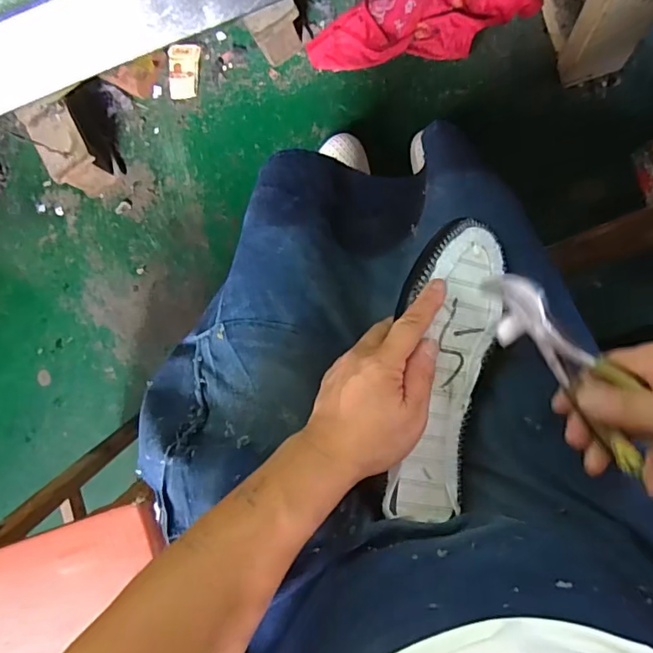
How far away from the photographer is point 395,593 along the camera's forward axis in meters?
0.321

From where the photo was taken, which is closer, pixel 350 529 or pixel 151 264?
pixel 350 529

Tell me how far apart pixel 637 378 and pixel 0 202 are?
1305 millimetres

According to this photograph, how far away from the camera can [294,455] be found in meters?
0.358

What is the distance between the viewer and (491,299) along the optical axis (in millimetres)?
411

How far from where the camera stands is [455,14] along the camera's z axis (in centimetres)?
93.0

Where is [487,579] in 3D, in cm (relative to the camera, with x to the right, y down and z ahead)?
(9.6, 15.1, 30.7)

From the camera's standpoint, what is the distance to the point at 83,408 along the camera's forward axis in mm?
1100

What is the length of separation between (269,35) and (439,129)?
0.612 m

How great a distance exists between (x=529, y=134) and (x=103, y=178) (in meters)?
0.873

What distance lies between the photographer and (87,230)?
113.4 cm

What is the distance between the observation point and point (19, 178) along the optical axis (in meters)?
1.161

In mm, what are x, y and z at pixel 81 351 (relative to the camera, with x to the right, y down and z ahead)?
(-537, 54, 1127)

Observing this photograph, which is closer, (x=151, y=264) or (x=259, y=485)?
(x=259, y=485)

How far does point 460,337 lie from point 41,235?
42.34 inches

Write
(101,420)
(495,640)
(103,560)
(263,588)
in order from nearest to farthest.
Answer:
(495,640) → (263,588) → (103,560) → (101,420)

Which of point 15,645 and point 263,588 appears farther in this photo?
point 15,645

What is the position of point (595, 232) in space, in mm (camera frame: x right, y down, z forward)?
(358, -125, 684)

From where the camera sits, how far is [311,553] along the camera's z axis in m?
0.402

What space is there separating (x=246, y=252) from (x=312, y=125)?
621 mm

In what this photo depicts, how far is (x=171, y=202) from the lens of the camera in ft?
3.591

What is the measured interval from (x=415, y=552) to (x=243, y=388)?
0.200 meters

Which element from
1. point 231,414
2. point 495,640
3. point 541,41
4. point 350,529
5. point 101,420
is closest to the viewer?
point 495,640
